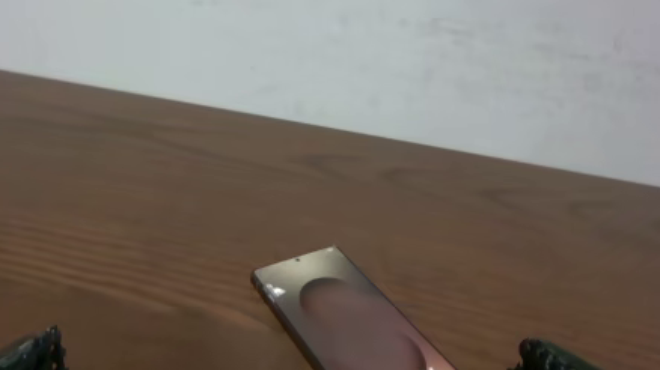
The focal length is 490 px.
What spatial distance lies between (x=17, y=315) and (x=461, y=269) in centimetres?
32.8

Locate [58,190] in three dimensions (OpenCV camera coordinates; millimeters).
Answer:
(-234, 4, 406)

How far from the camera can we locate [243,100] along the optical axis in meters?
0.62

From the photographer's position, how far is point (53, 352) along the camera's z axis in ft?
0.28

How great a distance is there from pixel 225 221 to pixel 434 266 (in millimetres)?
179

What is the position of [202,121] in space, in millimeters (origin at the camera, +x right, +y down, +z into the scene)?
(-152, -76, 576)

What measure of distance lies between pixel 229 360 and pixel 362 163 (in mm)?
307

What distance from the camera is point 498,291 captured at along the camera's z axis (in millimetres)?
397

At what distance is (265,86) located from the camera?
0.61 m

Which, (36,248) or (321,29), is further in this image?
(321,29)

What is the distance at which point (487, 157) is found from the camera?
623 millimetres

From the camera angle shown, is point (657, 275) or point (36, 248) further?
point (657, 275)

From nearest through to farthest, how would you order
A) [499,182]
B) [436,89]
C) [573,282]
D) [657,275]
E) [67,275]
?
[67,275] → [573,282] → [657,275] → [499,182] → [436,89]

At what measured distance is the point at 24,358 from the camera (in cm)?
7.7

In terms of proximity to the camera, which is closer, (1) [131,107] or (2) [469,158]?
(1) [131,107]

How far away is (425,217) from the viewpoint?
1.559ft

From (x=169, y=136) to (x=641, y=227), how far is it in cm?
51.5

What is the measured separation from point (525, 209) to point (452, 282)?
171 mm

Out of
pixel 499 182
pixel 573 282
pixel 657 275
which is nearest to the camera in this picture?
pixel 573 282

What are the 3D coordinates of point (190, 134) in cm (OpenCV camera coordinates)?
(-15.6, -5.6, 54.0)

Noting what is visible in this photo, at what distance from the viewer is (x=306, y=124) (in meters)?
0.62

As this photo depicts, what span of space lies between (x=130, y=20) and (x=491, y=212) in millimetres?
468

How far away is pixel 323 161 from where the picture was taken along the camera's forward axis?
1.773 ft
